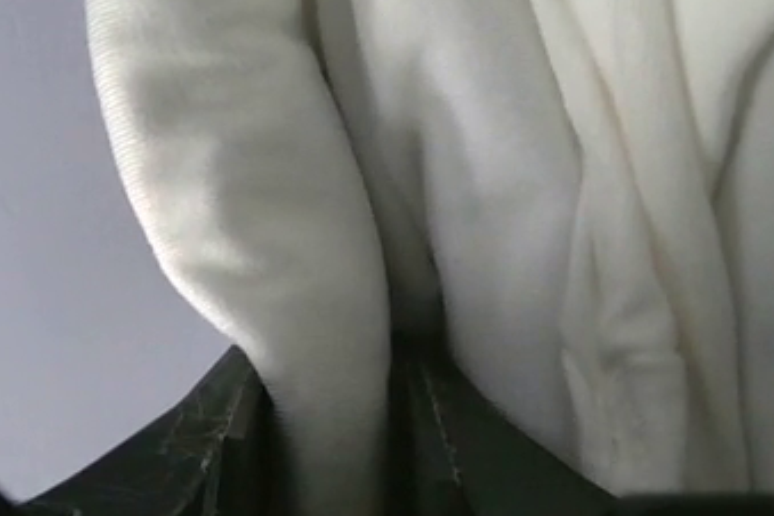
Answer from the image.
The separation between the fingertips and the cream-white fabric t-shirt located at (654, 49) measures 7.3 cm.
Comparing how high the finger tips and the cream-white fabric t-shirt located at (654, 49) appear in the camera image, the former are lower.
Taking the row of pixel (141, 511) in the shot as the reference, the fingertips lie above it.
